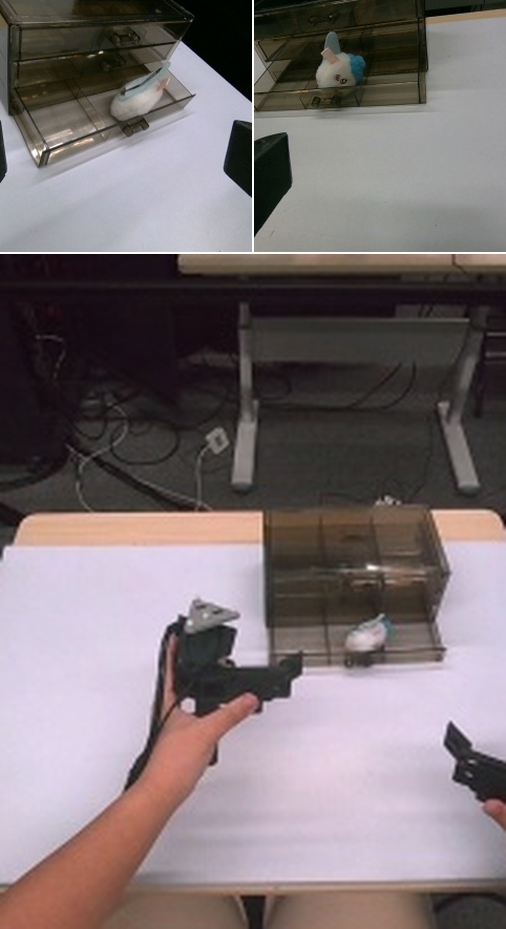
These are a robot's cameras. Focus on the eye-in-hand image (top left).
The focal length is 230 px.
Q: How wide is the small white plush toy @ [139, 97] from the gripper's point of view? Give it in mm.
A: 39 mm
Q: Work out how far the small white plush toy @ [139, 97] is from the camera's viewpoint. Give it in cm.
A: 24 cm
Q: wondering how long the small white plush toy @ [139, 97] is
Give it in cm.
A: 7 cm
